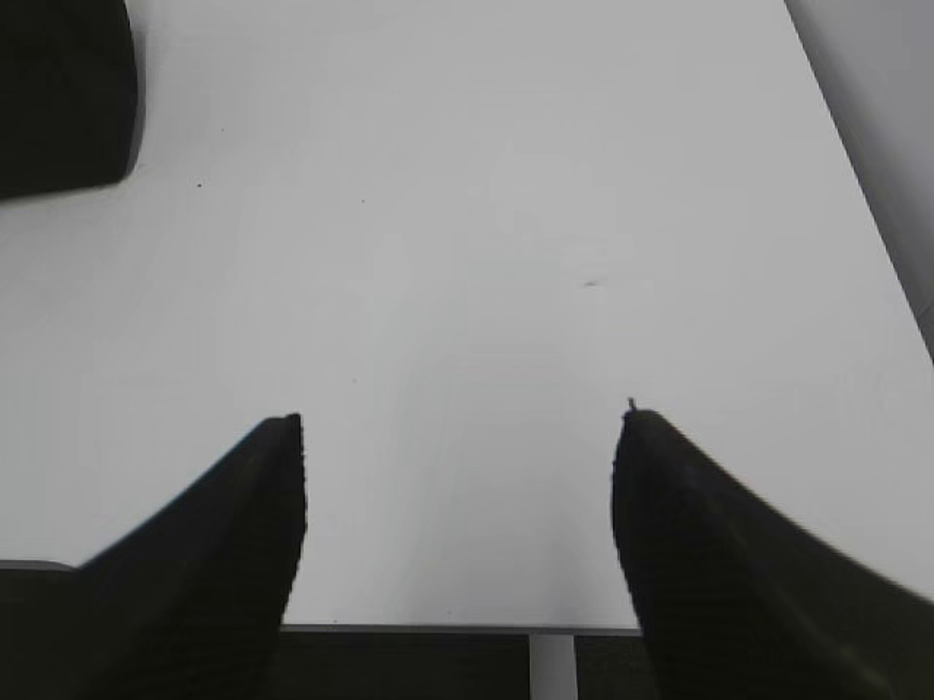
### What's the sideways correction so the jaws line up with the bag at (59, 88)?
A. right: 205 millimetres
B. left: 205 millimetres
B

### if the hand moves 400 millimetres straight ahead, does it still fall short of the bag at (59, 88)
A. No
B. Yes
A

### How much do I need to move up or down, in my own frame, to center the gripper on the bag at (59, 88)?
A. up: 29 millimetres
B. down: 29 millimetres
A

